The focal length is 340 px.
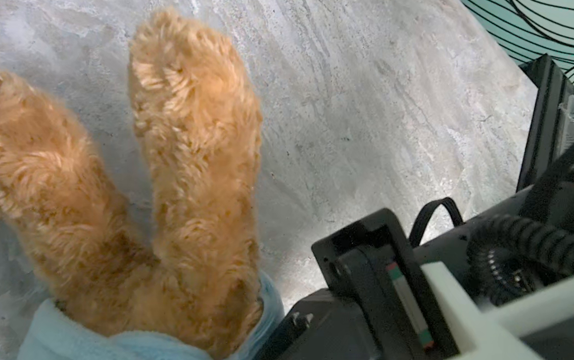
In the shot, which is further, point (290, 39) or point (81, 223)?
point (290, 39)

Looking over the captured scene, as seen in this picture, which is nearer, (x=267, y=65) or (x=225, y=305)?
(x=225, y=305)

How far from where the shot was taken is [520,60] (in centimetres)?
58.9

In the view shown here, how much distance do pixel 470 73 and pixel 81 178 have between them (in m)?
0.457

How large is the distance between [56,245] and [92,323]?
37mm

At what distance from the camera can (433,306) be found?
0.389ft

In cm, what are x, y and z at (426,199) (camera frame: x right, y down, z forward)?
(14.0, 2.1, 35.1)

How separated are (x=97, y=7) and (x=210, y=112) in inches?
7.30

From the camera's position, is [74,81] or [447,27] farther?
[447,27]

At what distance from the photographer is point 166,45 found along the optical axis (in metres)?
0.136

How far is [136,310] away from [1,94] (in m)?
0.106

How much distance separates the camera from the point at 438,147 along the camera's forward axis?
1.258 ft

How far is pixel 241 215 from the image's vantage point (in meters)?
0.144

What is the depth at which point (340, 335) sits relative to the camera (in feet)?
0.367

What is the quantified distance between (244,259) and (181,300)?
3.1 centimetres

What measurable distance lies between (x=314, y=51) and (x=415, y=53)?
14.2cm

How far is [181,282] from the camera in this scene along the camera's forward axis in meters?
0.137

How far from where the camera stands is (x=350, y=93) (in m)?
0.348

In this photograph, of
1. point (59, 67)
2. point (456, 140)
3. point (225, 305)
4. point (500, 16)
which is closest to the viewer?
point (225, 305)

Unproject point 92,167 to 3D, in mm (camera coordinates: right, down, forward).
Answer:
(-95, -5, 162)

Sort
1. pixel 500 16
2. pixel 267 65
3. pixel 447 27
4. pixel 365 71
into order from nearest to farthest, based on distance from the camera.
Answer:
pixel 267 65
pixel 365 71
pixel 447 27
pixel 500 16

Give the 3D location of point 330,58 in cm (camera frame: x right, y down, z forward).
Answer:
(4.1, -10.7, 35.1)

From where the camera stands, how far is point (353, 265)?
4.70 inches
